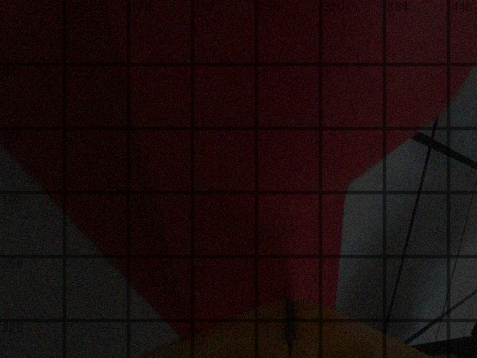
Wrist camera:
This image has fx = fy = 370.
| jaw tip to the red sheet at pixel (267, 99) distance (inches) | 2.2 |
